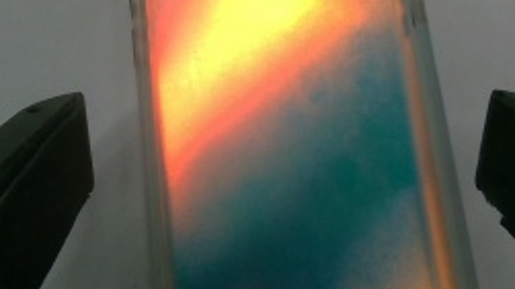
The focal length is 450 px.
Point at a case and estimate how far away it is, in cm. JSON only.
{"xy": [288, 126], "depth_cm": 11.9}
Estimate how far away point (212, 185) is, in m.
0.12
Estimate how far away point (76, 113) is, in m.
0.08
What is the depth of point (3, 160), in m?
0.07
